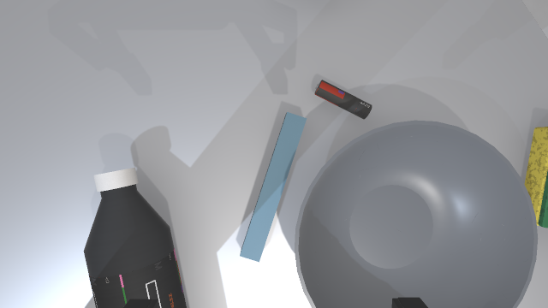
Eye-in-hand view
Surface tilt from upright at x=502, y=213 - 31°
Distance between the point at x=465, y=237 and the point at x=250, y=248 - 19.1cm
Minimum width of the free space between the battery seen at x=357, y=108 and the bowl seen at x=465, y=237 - 2.7cm
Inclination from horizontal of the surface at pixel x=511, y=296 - 70°
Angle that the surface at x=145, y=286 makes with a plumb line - 58°
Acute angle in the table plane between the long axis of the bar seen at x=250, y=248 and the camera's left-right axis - 72°
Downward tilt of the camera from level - 87°
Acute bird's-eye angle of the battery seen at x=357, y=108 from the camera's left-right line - 26°
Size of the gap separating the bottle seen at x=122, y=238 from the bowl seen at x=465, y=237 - 9.7cm
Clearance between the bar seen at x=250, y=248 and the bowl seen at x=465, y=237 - 2.7cm
